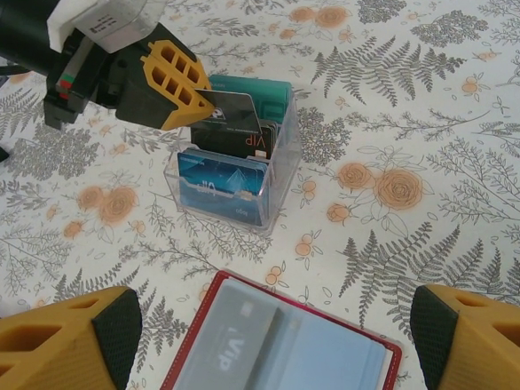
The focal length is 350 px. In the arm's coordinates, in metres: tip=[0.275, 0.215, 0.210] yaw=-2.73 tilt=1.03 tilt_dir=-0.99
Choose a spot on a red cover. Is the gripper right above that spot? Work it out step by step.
Red cover: at (223, 274)
Spot straight below the gripper: (347, 356)
Gap right in the picture ≈ -0.100 m
Gap up in the picture ≈ 0.066 m
Picture right, in the arm's axes = (cos(yaw), sin(yaw)) = (cos(-2.73), sin(-2.73)) = (-0.916, -0.400)
Picture up, in the arm's axes = (-sin(yaw), cos(yaw)) = (0.400, -0.916)
Move = gap right × picture right + gap up × picture up = -0.100 × (-0.916, -0.400) + 0.066 × (0.400, -0.916) = (0.118, -0.020) m
Goal = tip + move = (0.275, 0.215) + (0.118, -0.020) = (0.393, 0.195) m
Distance to move = √(0.118² + (-0.020)²) = 0.120 m
Lined up (within 0.02 m)? 0.120 ≥ 0.02, so no
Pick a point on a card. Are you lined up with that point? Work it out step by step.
Card: at (234, 115)
Spot straight below the gripper: (347, 356)
Gap right in the picture ≈ -0.060 m
Gap up in the picture ≈ 0.165 m
Picture right, in the arm's axes = (cos(yaw), sin(yaw)) = (cos(-2.73), sin(-2.73)) = (-0.916, -0.400)
Picture up, in the arm's axes = (-sin(yaw), cos(yaw)) = (0.400, -0.916)
Move = gap right × picture right + gap up × picture up = -0.060 × (-0.916, -0.400) + 0.165 × (0.400, -0.916) = (0.121, -0.127) m
Goal = tip + move = (0.275, 0.215) + (0.121, -0.127) = (0.396, 0.088) m
Distance to move = √(0.121² + (-0.127)²) = 0.175 m
Lined up (within 0.02 m)? 0.175 ≥ 0.02, so no
